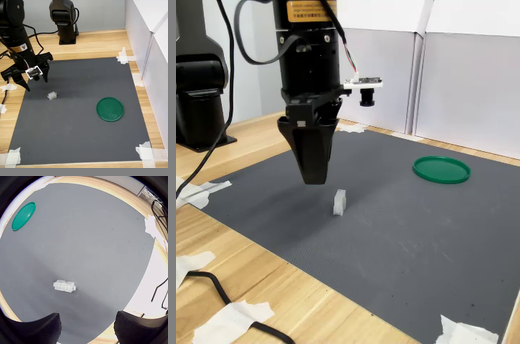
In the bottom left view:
I need to know: is point (56, 290) nearer the camera than the white terminal at (64, 286) is?
A) No B) Yes
A)
I'd like the distance from the camera to point (29, 276).
A) 23.6 centimetres B) 14.2 centimetres C) 5.2 centimetres D) 8.6 centimetres
B)
quick q: point (70, 206) under 20 centimetres from the cam?
A) Yes B) No
A)
If I'm looking through this camera, how far away is the green lid at (23, 216)?
A) 7.8 centimetres B) 4.0 centimetres C) 15.4 centimetres
C)
What depth does the camera see point (142, 307) at?
A) 13.5 centimetres B) 18.9 centimetres
A)
Guess how far point (53, 293) is from the lens.
A) 13.9 centimetres B) 20.9 centimetres
A)
